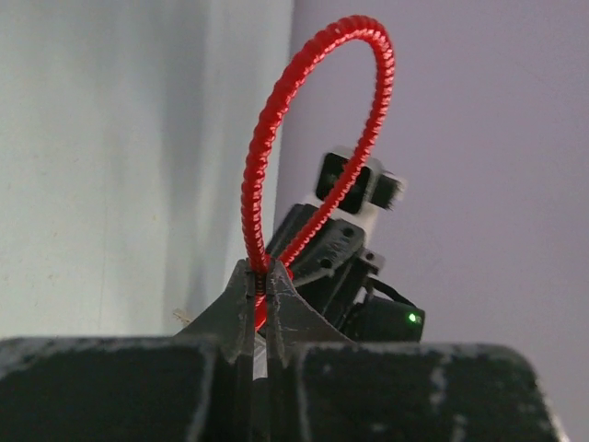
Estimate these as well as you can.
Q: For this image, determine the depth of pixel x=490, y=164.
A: 69.2 cm
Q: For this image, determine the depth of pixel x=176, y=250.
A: 47.6 cm
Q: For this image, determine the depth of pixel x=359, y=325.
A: 31.6 cm
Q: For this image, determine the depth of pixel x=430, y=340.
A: 73.2 cm
